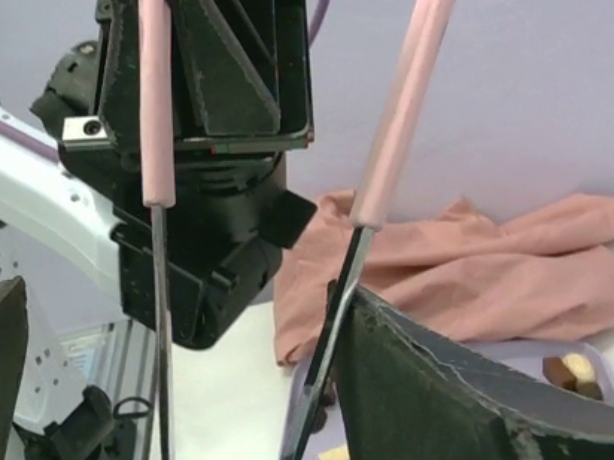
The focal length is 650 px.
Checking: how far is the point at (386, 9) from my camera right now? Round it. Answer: The point at (386, 9) sits about 0.75 metres away.
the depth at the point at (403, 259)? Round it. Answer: It's about 0.79 metres away.
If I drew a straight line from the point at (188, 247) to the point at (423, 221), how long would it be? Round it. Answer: Estimated: 0.62 metres.
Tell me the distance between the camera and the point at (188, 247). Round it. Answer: 0.30 metres or so.
